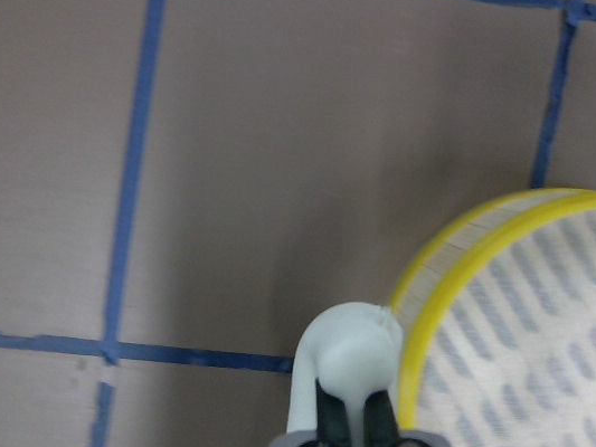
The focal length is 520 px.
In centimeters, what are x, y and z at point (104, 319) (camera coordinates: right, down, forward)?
(-11.5, 5.7, 31.1)

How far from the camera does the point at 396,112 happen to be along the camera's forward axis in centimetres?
31.2

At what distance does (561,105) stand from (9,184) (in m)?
0.334

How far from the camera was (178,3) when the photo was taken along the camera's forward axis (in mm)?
297

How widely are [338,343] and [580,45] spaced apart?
0.268m

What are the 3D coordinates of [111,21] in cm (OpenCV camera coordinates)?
(-10.5, -11.4, 29.6)

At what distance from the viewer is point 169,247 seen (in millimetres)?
310

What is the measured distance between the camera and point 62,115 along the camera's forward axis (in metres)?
0.298

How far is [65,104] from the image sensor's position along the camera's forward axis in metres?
0.298

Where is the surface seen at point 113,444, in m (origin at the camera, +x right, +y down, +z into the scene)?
(-0.113, 0.135, 0.318)

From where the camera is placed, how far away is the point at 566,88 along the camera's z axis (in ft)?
1.046

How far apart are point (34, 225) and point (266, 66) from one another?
0.163m

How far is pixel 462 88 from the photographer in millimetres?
314

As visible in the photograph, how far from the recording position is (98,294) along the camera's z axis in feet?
1.016

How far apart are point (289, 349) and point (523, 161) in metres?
0.187

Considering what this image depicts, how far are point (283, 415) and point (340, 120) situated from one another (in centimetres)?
18.6

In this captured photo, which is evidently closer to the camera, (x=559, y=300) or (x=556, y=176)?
(x=559, y=300)

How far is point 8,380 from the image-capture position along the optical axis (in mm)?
310

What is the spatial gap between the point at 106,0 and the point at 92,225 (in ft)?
0.418
